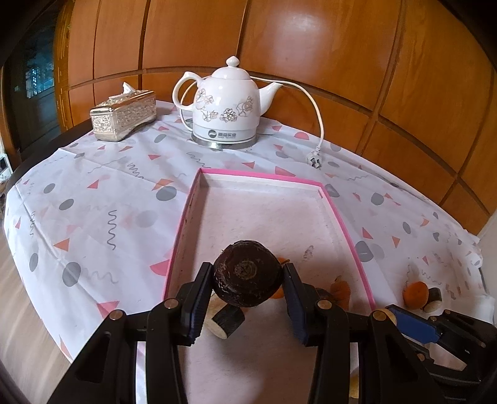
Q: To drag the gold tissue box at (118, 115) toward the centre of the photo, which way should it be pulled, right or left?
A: right
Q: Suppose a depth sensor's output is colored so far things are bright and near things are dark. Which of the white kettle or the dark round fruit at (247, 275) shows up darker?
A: the dark round fruit
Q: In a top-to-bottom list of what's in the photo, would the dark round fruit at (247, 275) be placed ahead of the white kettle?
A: no
